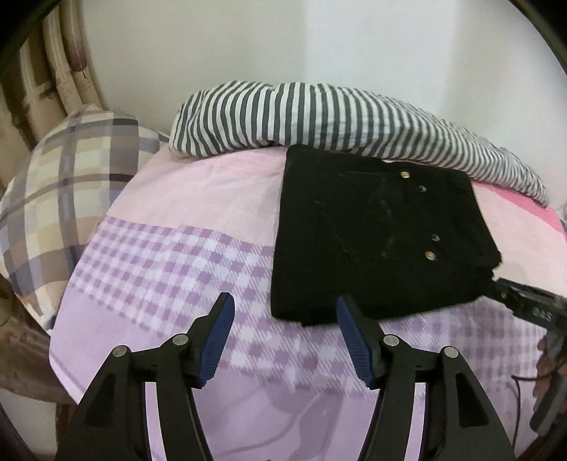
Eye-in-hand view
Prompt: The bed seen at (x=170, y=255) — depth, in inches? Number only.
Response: 9.1

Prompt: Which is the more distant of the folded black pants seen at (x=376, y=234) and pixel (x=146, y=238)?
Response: pixel (x=146, y=238)

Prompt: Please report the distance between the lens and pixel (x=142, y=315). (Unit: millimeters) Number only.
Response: 188

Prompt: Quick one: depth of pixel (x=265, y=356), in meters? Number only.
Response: 0.173

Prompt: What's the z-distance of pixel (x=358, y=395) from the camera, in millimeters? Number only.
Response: 147

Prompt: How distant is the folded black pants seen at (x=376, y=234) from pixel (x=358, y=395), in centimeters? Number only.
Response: 15.1

